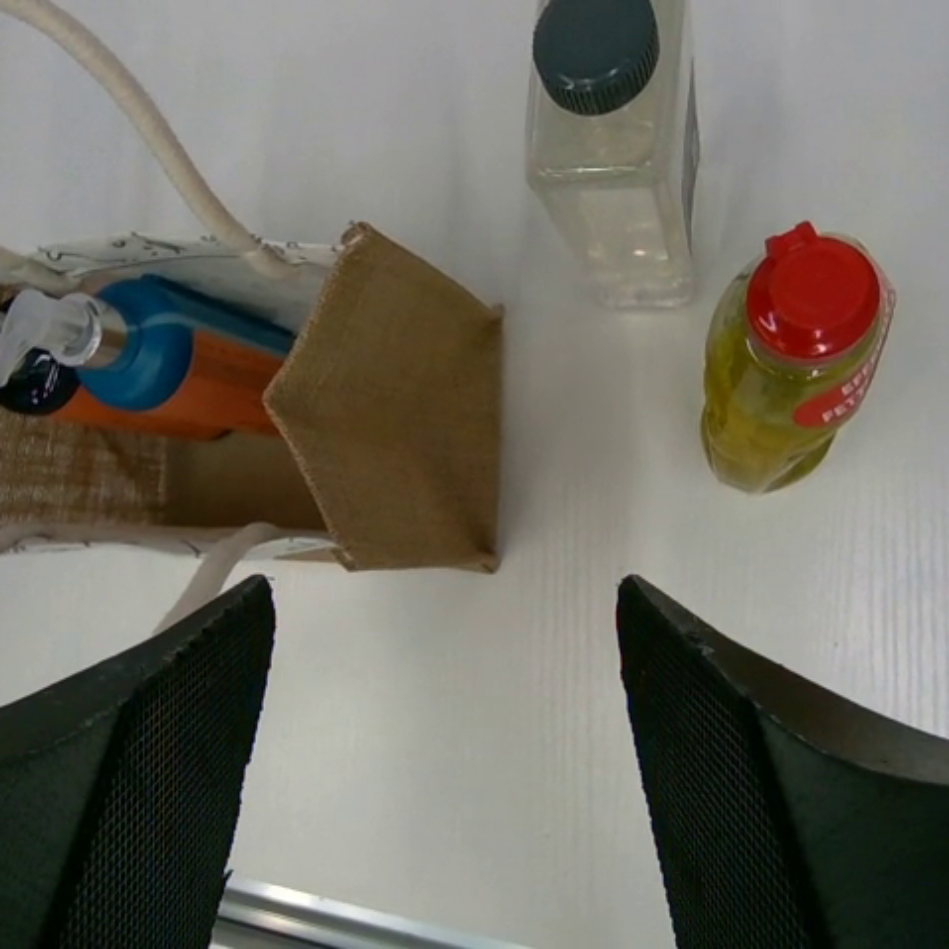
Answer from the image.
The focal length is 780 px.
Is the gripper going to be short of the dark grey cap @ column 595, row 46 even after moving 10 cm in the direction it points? yes
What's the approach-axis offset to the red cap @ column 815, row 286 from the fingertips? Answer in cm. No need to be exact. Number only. 7
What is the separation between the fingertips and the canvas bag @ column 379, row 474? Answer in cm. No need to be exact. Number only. 17
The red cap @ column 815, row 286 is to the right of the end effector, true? yes
